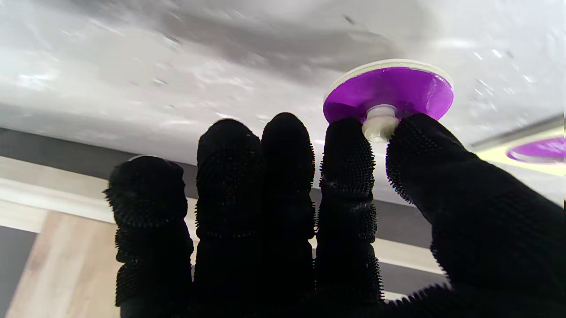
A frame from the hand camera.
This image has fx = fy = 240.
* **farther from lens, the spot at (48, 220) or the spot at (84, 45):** The spot at (48, 220)
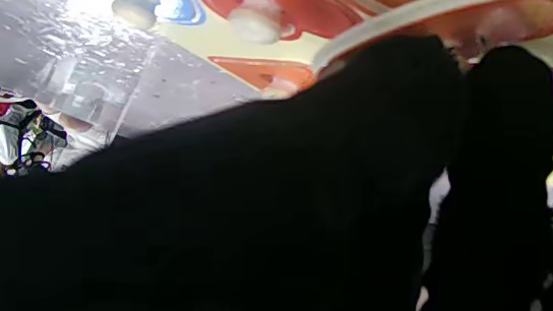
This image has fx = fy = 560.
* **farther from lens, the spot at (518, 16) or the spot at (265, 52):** The spot at (265, 52)
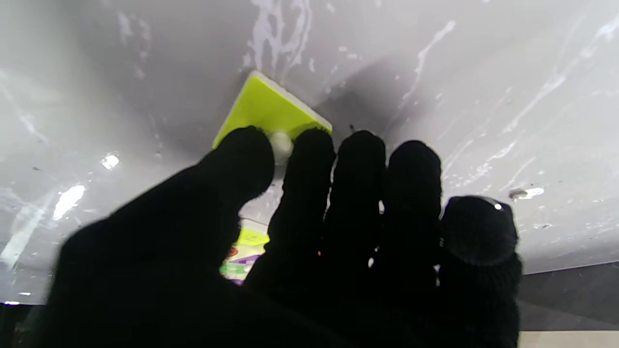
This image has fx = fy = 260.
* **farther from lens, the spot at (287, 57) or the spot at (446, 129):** The spot at (446, 129)
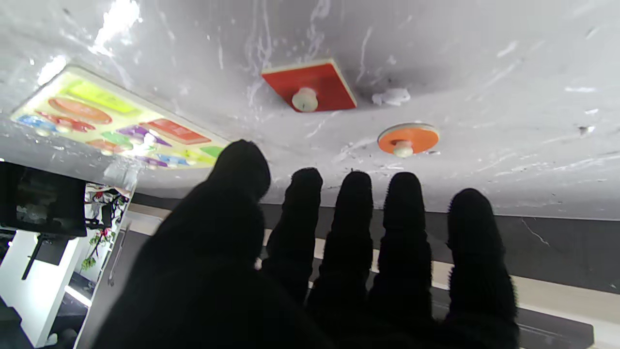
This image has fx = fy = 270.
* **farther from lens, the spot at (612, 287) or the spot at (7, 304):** The spot at (7, 304)
